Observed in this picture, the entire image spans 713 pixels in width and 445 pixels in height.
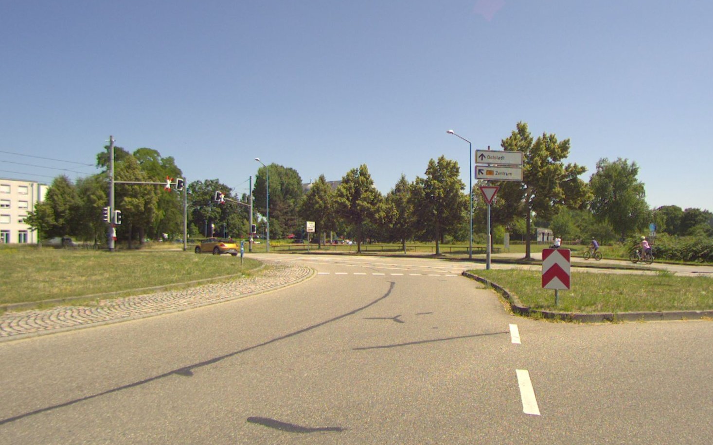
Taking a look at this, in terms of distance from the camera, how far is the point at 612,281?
43.8 ft

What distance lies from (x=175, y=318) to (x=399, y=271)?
39.6 feet

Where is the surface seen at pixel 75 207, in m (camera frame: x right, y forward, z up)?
(-38.69, 66.57, 1.91)

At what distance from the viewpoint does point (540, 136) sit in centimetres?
3596

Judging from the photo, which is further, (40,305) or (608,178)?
(608,178)

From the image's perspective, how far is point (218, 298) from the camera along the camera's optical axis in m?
10.4

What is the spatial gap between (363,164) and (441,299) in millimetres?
42512

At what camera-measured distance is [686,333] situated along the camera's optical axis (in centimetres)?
746

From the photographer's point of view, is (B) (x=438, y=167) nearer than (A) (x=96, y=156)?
Yes

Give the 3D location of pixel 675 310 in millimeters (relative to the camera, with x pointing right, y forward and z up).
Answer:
(6101, 9053, -1624)

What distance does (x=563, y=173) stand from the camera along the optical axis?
3598cm

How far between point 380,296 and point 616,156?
5834 cm

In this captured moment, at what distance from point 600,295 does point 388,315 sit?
4565 mm

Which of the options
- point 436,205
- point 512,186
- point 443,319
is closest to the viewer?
point 443,319

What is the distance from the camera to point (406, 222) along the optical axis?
47340mm

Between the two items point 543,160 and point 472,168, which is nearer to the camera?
point 472,168

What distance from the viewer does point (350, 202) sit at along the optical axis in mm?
51297

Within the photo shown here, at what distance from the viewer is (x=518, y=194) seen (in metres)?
37.0

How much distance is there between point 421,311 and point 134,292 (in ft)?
20.4

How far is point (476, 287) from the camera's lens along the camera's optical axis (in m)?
14.0

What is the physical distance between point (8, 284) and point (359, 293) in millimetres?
7837

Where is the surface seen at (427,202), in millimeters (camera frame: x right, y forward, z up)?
(7116, 47543, 1876)

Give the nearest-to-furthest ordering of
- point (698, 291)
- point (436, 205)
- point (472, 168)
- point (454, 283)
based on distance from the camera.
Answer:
1. point (698, 291)
2. point (454, 283)
3. point (472, 168)
4. point (436, 205)
